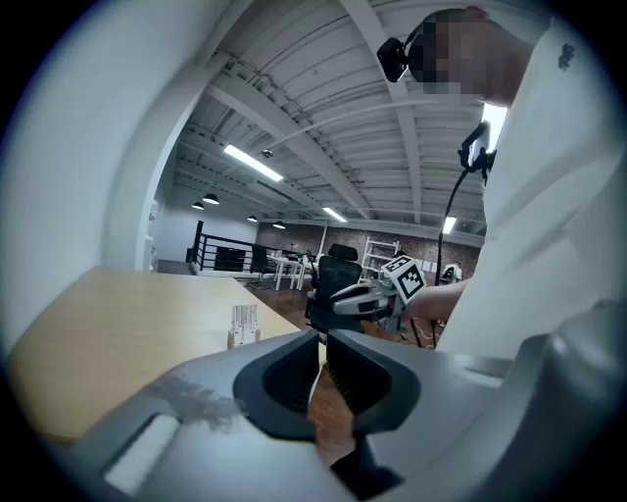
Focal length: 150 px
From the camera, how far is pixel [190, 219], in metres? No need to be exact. 4.06 m.
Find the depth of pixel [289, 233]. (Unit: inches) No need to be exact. 201 in.
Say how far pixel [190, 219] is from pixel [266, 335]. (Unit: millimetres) 5597 mm.
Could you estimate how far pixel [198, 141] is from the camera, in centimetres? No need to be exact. 229 cm.
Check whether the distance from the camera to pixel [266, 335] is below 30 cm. No.
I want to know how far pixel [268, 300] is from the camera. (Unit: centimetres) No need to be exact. 278 cm.
